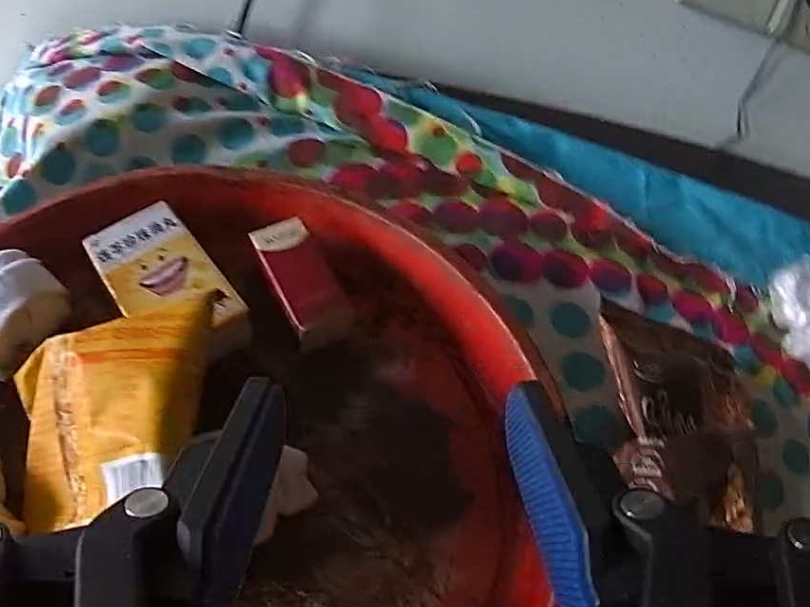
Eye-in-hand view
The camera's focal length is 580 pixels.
In terms of the image's left and right, which way does the yellow snack bag at (110, 415) go to reach the red carton at (299, 286)? Answer in JSON.

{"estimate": "right"}

Answer right or left: where is the red carton at (299, 286) relative to the yellow medicine box at (163, 259) in the photo? Answer in JSON.

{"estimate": "right"}

Is the red carton at (299, 286) too big across to fit between gripper fingers set to 5 cm? Answer in JSON.

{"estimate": false}

The red carton at (299, 286) doesn't move. Which direction in the frame, up or down, does the yellow snack bag at (110, 415) have to travel to reach it? Answer in JSON.

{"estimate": "up"}

